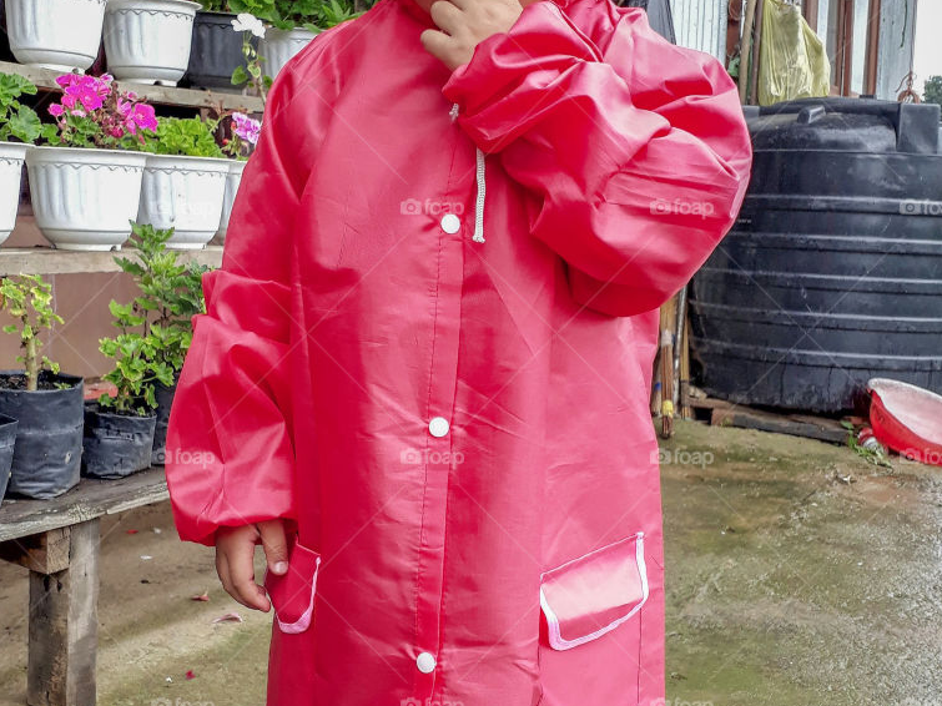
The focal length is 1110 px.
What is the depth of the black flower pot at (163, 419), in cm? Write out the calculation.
Endpoints: (166, 382), (158, 466)
True span ≈ 20.5 cm
Span in pixels = sqrt((166 - 158)^2 + (466 - 382)^2) = 84 px
Distance = focal length * true span / span in pixels = 1110 * 20.5 / 84 = 270.9 cm
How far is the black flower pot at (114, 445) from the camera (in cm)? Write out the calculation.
Endpoints: (97, 402), (97, 478)
True span ≈ 17.5 cm
Span in pixels = 478 - 402 = 76 px
Distance = focal length * true span / span in pixels = 1110 * 17.5 / 76 = 255.6 cm
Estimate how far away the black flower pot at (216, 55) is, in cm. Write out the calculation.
Endpoints: (212, 11), (212, 90)
True span ≈ 22.0 cm
Span in pixels = 90 - 11 = 79 px
Distance = focal length * true span / span in pixels = 1110 * 22.0 / 79 = 309.1 cm
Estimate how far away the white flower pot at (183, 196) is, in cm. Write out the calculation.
Endpoints: (183, 155), (183, 251)
True span ≈ 25.1 cm
Span in pixels = 251 - 155 = 96 px
Distance = focal length * true span / span in pixels = 1110 * 25.1 / 96 = 290.2 cm
